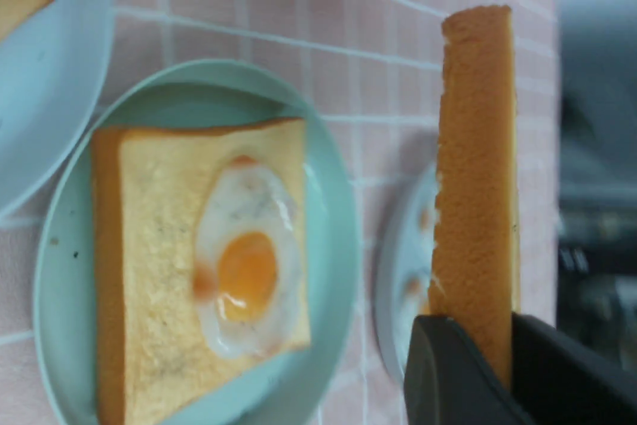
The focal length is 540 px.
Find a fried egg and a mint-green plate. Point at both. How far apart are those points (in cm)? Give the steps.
Fried egg: at (243, 264), depth ≈ 22.3 cm
Mint-green plate: at (58, 287), depth ≈ 19.4 cm
Difference in the image plane ≈ 6.6 cm
Depth difference = 22.3 − 19.4 = 2.9 cm
Distance = √(difference in the image plane² + depth difference²) = √(6.6² + 2.9²) = 7.2 cm
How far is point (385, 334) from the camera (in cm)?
37.1
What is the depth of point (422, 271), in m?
0.41
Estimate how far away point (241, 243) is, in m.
0.22
